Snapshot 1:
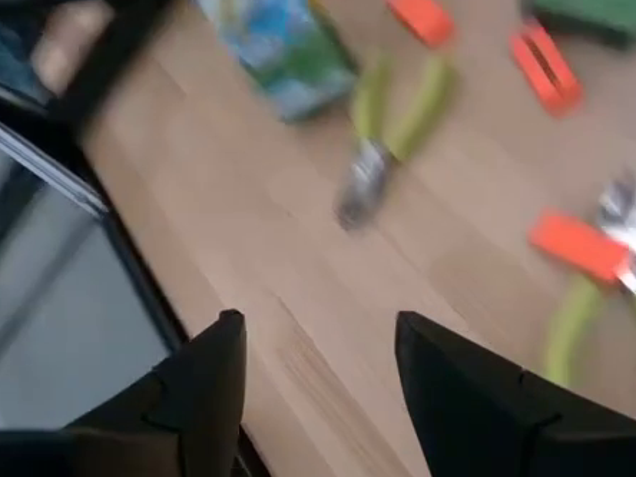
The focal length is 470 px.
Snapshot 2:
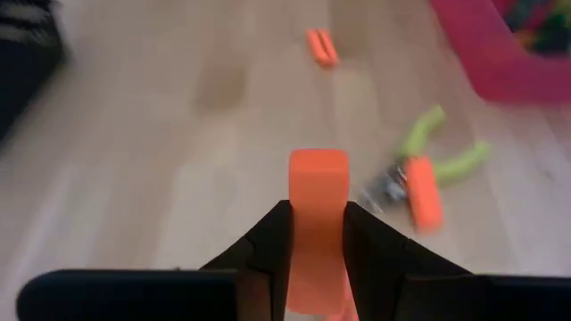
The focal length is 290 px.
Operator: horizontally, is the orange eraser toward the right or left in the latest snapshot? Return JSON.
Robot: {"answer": "right"}
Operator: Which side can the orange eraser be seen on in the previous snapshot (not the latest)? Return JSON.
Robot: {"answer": "right"}
